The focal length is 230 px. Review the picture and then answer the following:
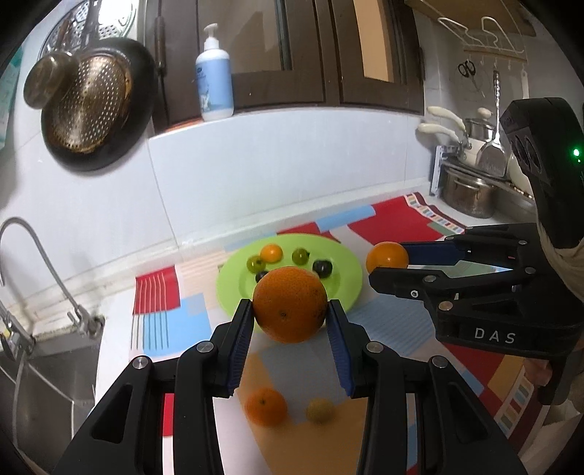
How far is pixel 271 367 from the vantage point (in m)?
0.227

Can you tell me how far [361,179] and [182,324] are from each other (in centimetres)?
47.0

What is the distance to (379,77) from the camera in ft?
1.444

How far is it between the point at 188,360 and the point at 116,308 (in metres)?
0.384

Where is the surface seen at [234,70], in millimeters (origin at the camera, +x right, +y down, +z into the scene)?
(-111, -355, 336)

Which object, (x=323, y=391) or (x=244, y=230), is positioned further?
(x=244, y=230)

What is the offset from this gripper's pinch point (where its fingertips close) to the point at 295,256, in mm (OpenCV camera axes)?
(10, -21, 232)

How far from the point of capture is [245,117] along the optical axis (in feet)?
1.066

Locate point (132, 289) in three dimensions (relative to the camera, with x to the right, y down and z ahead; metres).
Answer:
(-0.306, 0.081, 0.354)

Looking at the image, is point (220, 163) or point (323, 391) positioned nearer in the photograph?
point (323, 391)

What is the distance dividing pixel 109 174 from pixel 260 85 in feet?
1.069

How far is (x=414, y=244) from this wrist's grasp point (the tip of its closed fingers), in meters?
0.104

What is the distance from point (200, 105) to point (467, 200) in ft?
2.217

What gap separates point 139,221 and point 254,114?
27.2 centimetres

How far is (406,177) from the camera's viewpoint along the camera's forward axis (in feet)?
1.806

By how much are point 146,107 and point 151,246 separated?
24.6cm

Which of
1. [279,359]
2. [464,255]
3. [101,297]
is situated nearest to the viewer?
[464,255]

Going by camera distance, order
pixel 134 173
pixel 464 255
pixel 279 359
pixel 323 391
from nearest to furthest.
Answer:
pixel 464 255
pixel 323 391
pixel 279 359
pixel 134 173

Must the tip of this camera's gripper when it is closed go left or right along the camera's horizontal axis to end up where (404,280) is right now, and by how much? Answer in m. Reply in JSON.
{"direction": "right", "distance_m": 0.069}

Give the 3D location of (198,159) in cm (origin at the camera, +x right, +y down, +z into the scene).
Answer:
(-15.0, -14.6, 32.9)

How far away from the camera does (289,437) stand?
156 millimetres

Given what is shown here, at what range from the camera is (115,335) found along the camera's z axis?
26.0cm

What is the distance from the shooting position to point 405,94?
0.486m

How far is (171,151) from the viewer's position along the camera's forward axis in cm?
30.1

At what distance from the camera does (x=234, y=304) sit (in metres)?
0.292

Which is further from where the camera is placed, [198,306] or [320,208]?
[320,208]

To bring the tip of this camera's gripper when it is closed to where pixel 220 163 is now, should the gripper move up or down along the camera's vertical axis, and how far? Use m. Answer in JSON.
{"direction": "up", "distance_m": 0.178}
